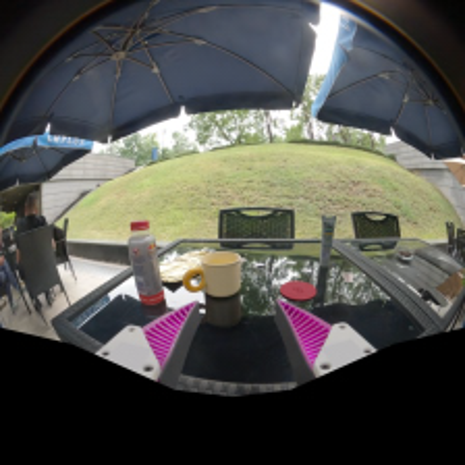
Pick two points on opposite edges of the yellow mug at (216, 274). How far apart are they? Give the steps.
True size ≈ 11.3 cm
Edge pixels: (185, 274), (239, 274)
Size in the image = 239 − 185 = 54 px
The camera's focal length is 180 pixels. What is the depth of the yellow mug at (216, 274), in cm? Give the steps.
Depth = focal length × true size ÷ size in the image = 180 × 11.3 ÷ 54 = 37.7 cm
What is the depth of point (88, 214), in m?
4.31
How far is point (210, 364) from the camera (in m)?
0.20
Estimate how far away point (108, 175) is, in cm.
561.1
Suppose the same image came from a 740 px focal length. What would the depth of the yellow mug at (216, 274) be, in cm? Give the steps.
Depth = focal length × true size ÷ size in the image = 740 × 11.3 ÷ 54 = 154.9 cm
